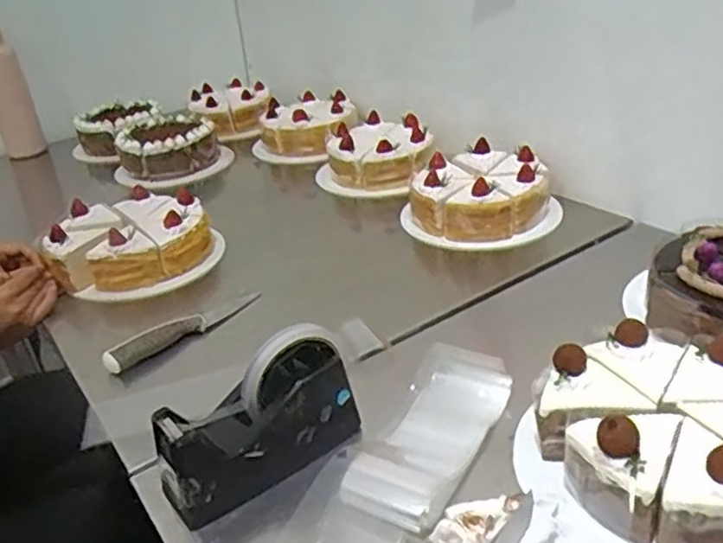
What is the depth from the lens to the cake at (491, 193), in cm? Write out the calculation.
Edge pixels: (401, 210), (563, 210)
Real span parallel to the image plane ≈ 21.6 cm
Span in pixels = 563 - 401 = 162 px
Focal length ≈ 670 px
Distance = focal length * real span / span in pixels = 670 * 21.6 / 162 = 89.3 cm
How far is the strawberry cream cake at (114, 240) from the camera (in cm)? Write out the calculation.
Edge pixels: (40, 253), (210, 222)
Real span parallel to the image plane ≈ 23.1 cm
Span in pixels = sqrt((210 - 40)^2 + (253 - 222)^2) = 173 px
Distance = focal length * real span / span in pixels = 670 * 23.1 / 173 = 89.5 cm
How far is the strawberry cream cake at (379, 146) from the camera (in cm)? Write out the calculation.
Edge pixels: (326, 149), (432, 149)
Real span parallel to the image plane ≈ 16.9 cm
Span in pixels = 432 - 326 = 106 px
Distance = focal length * real span / span in pixels = 670 * 16.9 / 106 = 106.8 cm
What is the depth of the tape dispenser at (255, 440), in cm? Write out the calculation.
Edge pixels: (161, 482), (345, 367)
Real span parallel to the image plane ≈ 17.0 cm
Span in pixels = sqrt((345 - 161)^2 + (482 - 367)^2) = 217 px
Distance = focal length * real span / span in pixels = 670 * 17.0 / 217 = 52.5 cm
